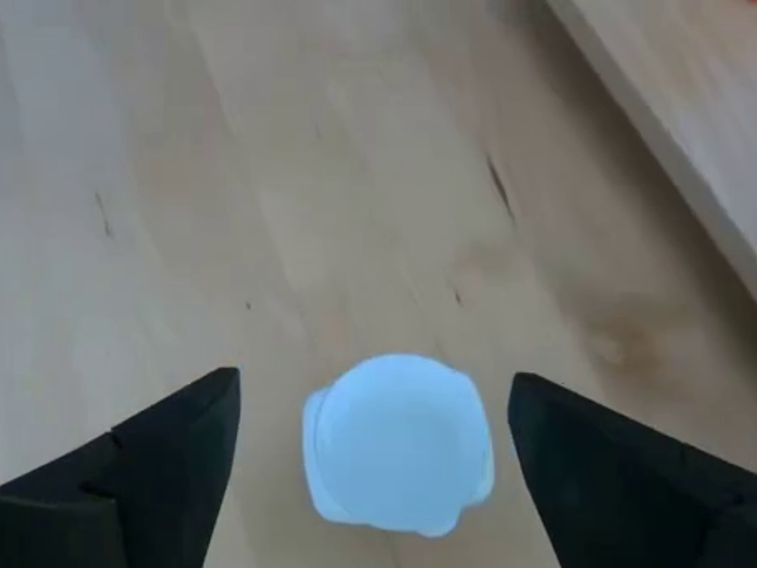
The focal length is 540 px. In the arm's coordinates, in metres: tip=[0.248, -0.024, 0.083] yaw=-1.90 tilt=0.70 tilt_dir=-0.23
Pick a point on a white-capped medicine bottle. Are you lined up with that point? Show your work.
White-capped medicine bottle: pixel (396, 442)
Spot straight below the gripper: (377, 407)
Offset right in the image ≈ 0.004 m
Offset up in the image ≈ -0.008 m
Image right, in the arm's axes = (cos(yaw), sin(yaw)) = (cos(-1.90), sin(-1.90)) = (-0.323, -0.946)
Image up, in the arm's axes = (-sin(yaw), cos(yaw)) = (0.946, -0.323)
Move = offset right × image right + offset up × image up = 0.004 × (-0.323, -0.946) + (-0.008) × (0.946, -0.323) = (-0.009, -0.001) m
Target = tip + move = (0.248, -0.024) + (-0.009, -0.001) = (0.239, -0.025) m
Distance to move = √((-0.009)² + (-0.001)²) = 0.009 m
Lined up (within 0.02 m)? 0.009 < 0.02, so yes
